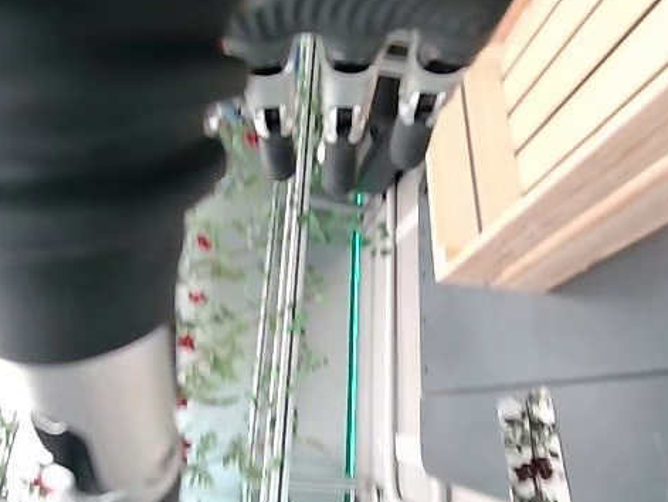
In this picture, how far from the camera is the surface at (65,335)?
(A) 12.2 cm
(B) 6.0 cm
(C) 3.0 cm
B

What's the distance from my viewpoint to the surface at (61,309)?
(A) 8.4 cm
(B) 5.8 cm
B

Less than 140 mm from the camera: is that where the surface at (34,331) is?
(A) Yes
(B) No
A

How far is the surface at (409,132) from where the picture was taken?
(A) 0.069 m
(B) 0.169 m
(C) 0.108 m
B

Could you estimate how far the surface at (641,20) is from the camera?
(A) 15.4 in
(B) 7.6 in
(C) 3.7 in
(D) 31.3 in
A

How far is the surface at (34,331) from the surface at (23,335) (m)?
0.002 m

